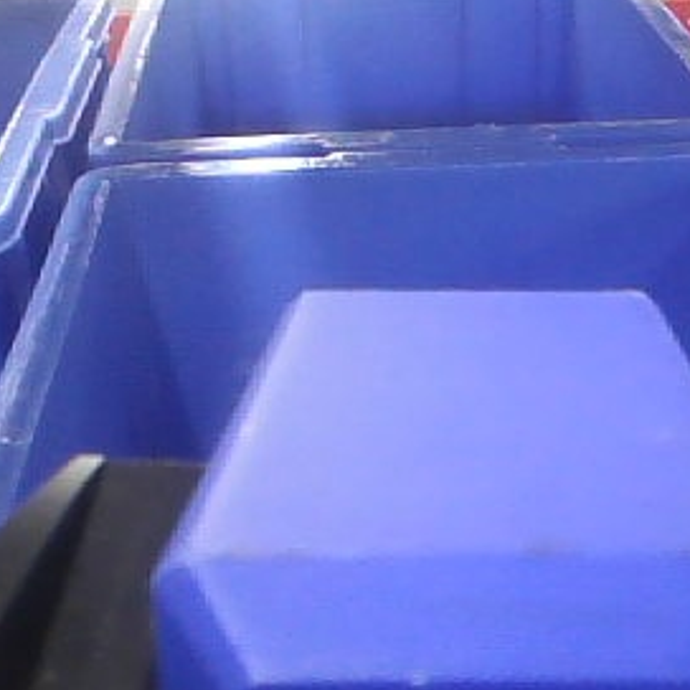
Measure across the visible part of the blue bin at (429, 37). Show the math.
Physical size ≈ 34.2 cm
Edge pixels: (123, 51), (681, 27)
Apparent size = √((681 − 123)² + (51 − 27)²) = 559 px
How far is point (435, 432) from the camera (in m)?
0.094
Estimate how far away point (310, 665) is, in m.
0.072
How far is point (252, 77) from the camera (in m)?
1.031
